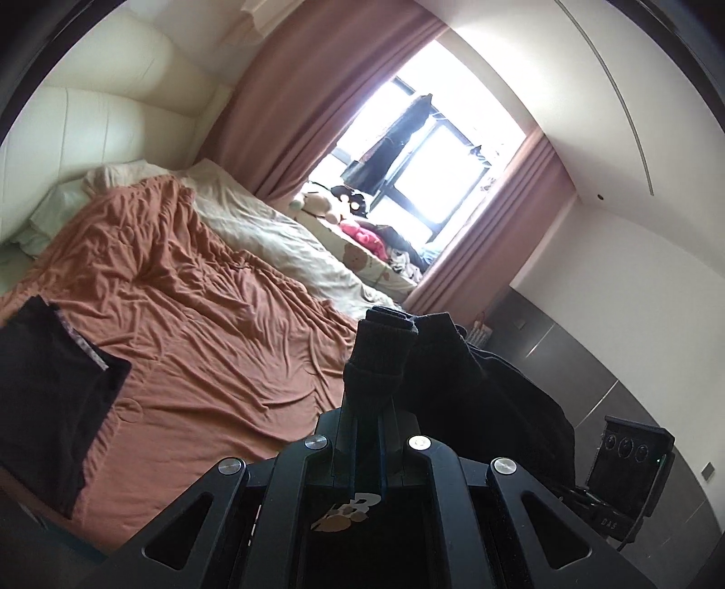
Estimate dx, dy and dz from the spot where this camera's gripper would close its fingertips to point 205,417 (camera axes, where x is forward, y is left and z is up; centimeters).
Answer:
(28.6, 28.4, -14.7)

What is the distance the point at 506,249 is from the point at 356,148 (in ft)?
4.555

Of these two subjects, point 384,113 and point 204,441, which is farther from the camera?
point 384,113

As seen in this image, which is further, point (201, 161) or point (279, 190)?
point (279, 190)

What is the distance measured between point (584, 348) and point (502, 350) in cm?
69.0

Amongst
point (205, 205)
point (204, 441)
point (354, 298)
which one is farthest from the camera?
point (354, 298)

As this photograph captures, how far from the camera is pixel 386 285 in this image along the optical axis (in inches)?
80.11

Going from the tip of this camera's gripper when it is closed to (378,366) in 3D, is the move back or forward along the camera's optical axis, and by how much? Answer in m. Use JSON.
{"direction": "back", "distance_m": 0.036}

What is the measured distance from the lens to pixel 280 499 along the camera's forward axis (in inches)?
2.07

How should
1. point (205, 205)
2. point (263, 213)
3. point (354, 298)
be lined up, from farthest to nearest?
point (354, 298), point (263, 213), point (205, 205)

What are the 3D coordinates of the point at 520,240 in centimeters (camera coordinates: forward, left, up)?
(192.0, -124.3, 58.9)

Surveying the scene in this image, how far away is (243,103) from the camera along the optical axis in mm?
1101

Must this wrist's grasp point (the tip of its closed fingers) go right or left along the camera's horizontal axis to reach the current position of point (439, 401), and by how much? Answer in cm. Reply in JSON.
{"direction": "right", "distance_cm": 4.5}

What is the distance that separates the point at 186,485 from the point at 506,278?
2364mm

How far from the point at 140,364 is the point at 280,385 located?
340mm

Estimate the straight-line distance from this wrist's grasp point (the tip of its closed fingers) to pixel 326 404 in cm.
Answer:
60.7

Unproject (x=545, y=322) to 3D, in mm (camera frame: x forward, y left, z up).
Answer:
(1787, -1359, -59)

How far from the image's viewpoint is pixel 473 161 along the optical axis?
2238mm

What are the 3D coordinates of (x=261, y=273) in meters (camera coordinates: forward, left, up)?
(0.978, 0.381, 0.152)

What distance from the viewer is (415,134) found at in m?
1.712

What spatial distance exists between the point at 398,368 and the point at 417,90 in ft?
7.934

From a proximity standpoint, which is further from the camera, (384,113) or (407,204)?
(407,204)

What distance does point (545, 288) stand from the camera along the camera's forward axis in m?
1.888

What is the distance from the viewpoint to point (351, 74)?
1.140 metres

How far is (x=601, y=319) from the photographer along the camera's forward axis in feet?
4.588

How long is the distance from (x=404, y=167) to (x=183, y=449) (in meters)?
2.605

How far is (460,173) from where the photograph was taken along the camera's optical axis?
95.26 inches
